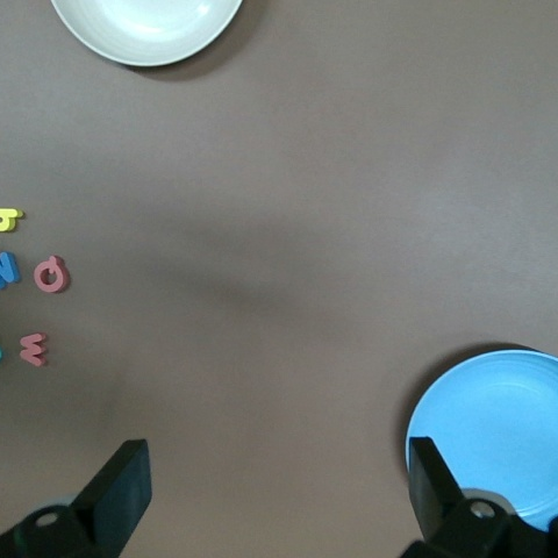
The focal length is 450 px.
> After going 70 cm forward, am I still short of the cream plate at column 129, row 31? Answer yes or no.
No
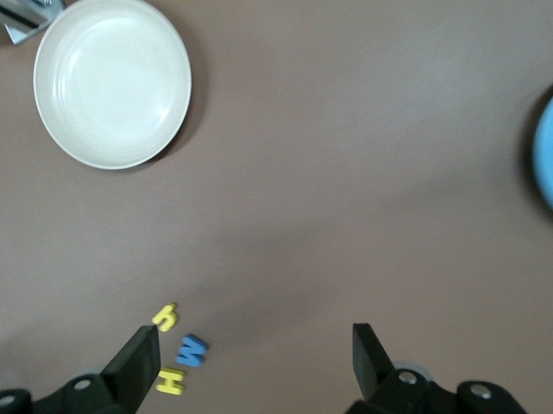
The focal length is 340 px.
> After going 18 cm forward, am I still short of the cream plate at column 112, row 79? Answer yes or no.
Yes
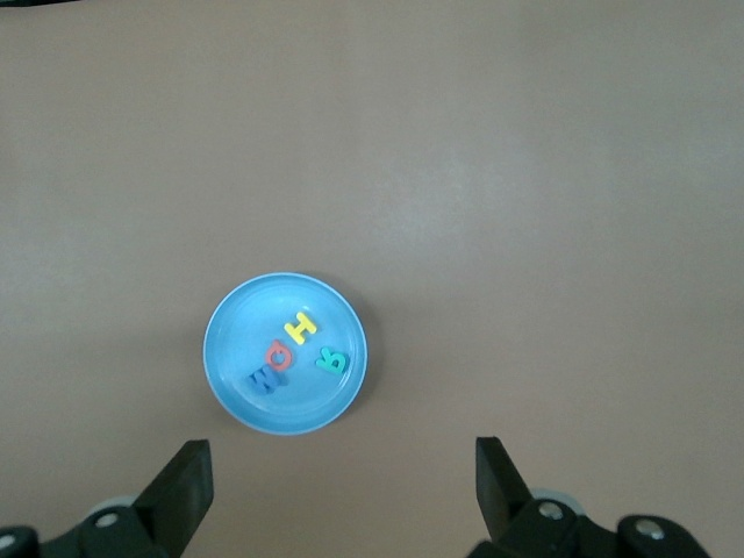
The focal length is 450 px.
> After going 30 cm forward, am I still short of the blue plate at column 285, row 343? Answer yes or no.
Yes
